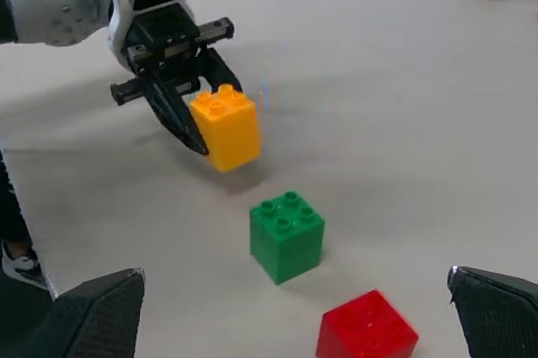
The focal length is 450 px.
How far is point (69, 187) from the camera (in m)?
0.312
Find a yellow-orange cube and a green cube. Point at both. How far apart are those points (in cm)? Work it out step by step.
Yellow-orange cube: pixel (224, 128), depth ≈ 26.1 cm
Green cube: pixel (286, 237), depth ≈ 22.9 cm
Gap across the image ≈ 7.3 cm
Depth gap = 26.1 - 22.9 = 3.2 cm
Total distance = √(gap across the image² + depth gap²) = √(7.3² + 3.2²) = 8.0 cm
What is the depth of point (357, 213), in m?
0.292
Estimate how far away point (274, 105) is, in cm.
38.7
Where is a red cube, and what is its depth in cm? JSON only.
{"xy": [364, 341], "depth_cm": 18.5}
